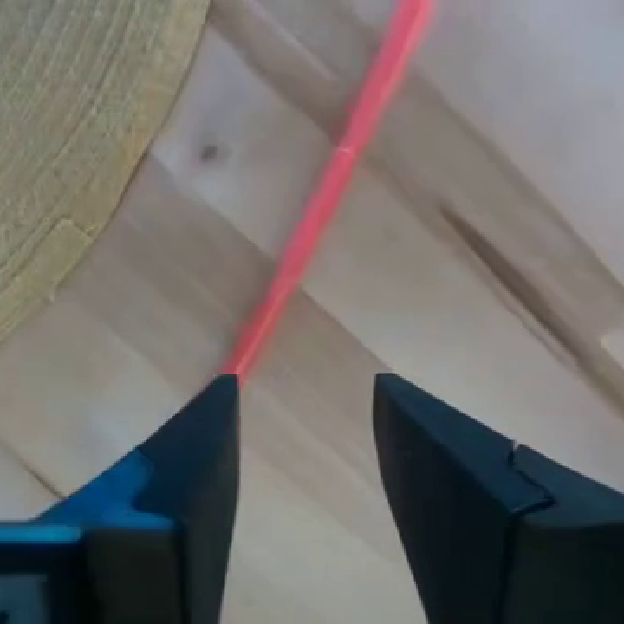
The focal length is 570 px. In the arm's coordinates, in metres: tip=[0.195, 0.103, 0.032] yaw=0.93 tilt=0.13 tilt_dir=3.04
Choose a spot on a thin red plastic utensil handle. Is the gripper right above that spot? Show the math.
Thin red plastic utensil handle: at (290, 278)
Going straight down, the gripper lands at: (317, 337)
Error right in the image ≈ -0.008 m
Error up in the image ≈ 0.017 m
Image right, in the arm's axes = (cos(yaw), sin(yaw)) = (cos(0.93), sin(0.93)) = (0.598, 0.802)
Image up, in the arm's axes = (-sin(yaw), cos(yaw)) = (-0.802, 0.598)
Move = error right × image right + error up × image up = -0.008 × (0.598, 0.802) + 0.017 × (-0.802, 0.598) = (-0.018, 0.004) m
Goal = tip + move = (0.195, 0.103) + (-0.018, 0.004) = (0.177, 0.107) m
Distance to move = √((-0.018)² + 0.004²) = 0.018 m
Lined up (within 0.02 m)? 0.018 < 0.02, so yes
